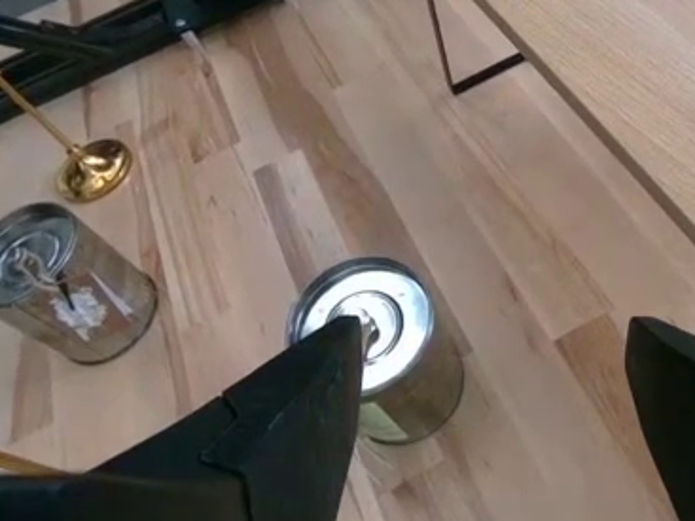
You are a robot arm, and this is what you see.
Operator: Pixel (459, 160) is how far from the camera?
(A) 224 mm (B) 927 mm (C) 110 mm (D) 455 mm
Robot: D
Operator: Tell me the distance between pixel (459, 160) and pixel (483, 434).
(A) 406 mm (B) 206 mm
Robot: B
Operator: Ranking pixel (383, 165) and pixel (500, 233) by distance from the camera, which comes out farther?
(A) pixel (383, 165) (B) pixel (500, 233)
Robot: A
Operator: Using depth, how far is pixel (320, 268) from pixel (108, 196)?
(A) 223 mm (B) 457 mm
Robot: A
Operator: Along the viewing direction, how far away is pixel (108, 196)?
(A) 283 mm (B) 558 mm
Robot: B
